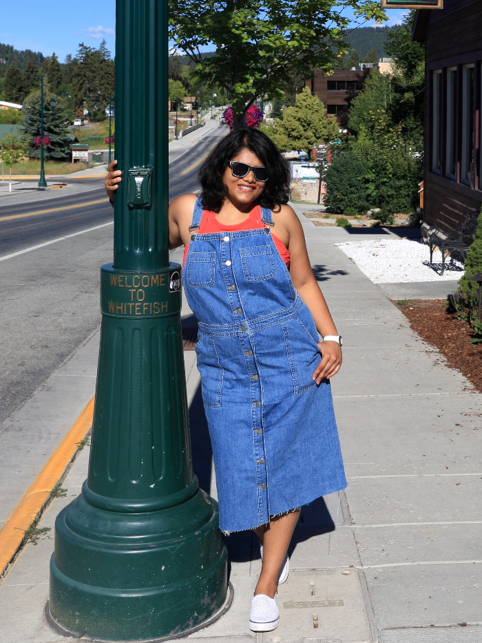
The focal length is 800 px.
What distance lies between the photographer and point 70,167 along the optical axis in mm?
68688

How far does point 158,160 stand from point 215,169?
0.23 meters

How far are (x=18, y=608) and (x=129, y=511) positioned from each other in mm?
688

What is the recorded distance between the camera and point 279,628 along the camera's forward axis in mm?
3186

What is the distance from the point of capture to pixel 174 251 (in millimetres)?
16047

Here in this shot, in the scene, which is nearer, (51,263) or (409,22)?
(51,263)

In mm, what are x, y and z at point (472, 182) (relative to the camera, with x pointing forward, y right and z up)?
(13031, 3782, 2266)

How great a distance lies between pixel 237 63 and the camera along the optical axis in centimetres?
902

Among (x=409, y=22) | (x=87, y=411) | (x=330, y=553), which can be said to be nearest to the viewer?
(x=330, y=553)

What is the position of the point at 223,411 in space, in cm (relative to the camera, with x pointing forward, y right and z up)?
(317, -7, -36)

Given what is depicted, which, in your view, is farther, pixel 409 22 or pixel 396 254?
pixel 409 22

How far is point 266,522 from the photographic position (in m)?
3.22

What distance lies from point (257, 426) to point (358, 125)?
167 ft

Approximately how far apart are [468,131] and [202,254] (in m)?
11.5

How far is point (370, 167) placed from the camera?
79.3 ft

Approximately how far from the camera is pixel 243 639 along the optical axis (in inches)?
123

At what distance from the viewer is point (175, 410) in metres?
3.26

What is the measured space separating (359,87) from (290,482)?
75.0 m

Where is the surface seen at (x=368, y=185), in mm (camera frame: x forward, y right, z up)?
(24094, 3866, 4106)

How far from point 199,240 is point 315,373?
71cm

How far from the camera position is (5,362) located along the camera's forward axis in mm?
7965

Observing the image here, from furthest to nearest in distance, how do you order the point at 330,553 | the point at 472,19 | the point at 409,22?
the point at 409,22
the point at 472,19
the point at 330,553

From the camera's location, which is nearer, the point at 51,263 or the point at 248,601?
the point at 248,601
